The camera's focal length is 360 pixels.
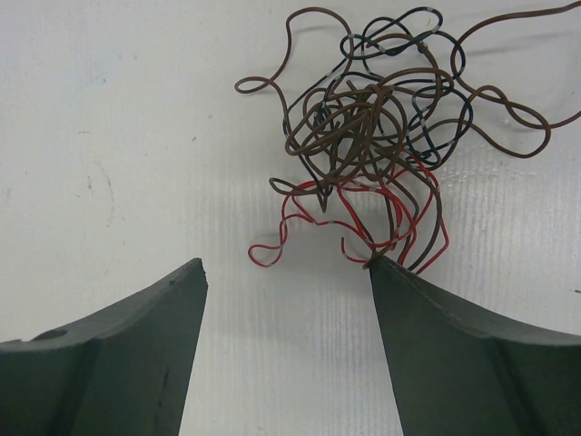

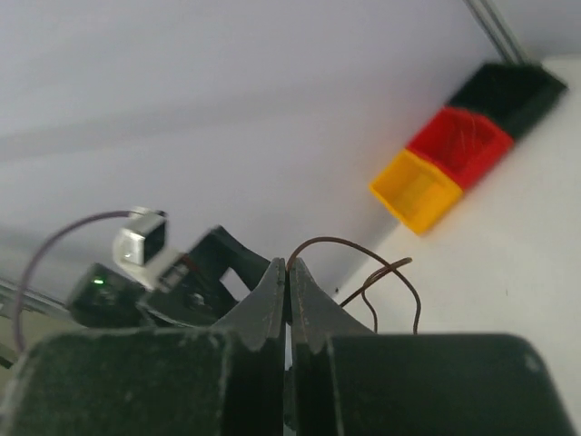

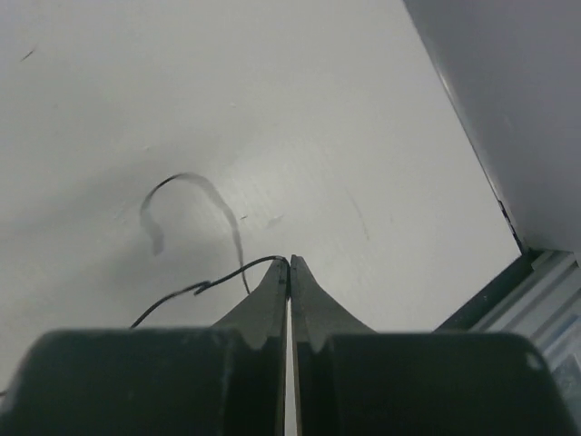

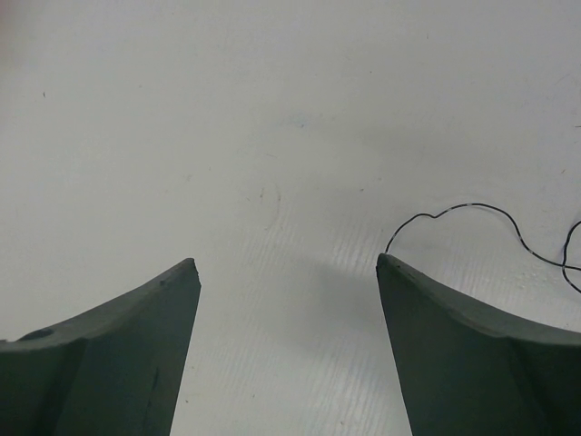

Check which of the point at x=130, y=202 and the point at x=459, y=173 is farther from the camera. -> Probably the point at x=130, y=202.
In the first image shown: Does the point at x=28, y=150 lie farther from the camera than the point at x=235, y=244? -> Yep
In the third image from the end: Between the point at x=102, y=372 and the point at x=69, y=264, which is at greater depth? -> I think the point at x=69, y=264.
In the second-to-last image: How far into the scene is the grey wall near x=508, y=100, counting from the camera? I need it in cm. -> Its depth is about 33.4 cm.
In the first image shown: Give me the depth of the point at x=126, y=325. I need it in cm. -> About 8.1 cm.
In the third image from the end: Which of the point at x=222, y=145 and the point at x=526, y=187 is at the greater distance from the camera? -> That would be the point at x=222, y=145.
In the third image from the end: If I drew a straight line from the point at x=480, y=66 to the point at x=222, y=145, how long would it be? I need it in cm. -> It's about 58.5 cm.
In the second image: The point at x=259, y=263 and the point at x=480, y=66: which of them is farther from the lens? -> It would be the point at x=480, y=66.
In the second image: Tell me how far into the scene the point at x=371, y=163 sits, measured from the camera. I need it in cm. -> I'd say 79.9 cm.
